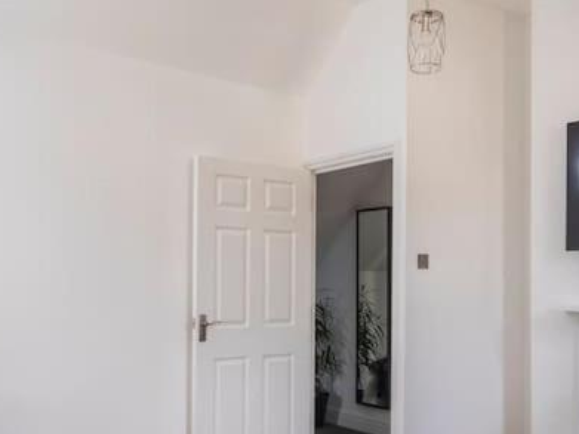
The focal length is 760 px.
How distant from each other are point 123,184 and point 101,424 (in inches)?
52.2

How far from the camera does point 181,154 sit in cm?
456

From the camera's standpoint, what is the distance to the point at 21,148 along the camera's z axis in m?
4.05

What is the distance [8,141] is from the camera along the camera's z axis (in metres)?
4.02

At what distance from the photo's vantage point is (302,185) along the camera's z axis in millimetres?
4929

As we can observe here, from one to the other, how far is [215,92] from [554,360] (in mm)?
2531

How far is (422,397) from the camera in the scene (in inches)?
167

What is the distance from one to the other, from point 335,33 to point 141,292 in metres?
1.99

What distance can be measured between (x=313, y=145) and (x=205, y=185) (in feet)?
2.82

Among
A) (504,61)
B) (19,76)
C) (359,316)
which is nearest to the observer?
(19,76)

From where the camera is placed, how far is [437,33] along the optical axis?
14.4ft

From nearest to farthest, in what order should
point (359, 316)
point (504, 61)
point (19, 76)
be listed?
point (19, 76)
point (504, 61)
point (359, 316)

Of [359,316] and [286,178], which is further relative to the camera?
[359,316]

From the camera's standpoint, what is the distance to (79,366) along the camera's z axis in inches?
162

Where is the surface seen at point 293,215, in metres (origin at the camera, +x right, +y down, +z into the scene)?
(0.04, 0.00, 4.88)

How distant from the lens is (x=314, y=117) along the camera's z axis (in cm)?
501

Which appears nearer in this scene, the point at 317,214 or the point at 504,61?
the point at 504,61

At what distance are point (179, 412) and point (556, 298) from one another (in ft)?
7.42

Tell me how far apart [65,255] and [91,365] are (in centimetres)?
61

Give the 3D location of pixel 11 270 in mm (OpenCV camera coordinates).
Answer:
(-1407, 283, 3963)

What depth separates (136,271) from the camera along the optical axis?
4.35 meters

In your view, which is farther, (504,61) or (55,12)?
(504,61)

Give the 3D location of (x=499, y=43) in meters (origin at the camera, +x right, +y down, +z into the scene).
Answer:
(1.32, -1.07, 4.83)
